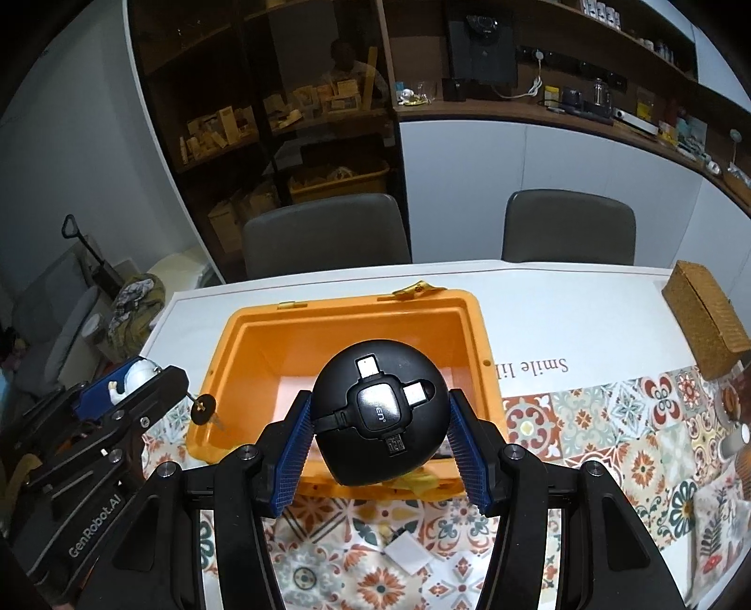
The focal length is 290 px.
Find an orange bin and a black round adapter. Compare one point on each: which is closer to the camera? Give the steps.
Orange bin: at (272, 350), depth ≈ 37.1 cm
Black round adapter: at (379, 403), depth ≈ 9.8 cm
Compare the depths: 9.8 < 37.1
Answer: black round adapter
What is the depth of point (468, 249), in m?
0.989
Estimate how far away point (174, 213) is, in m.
1.230
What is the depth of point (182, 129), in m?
0.750
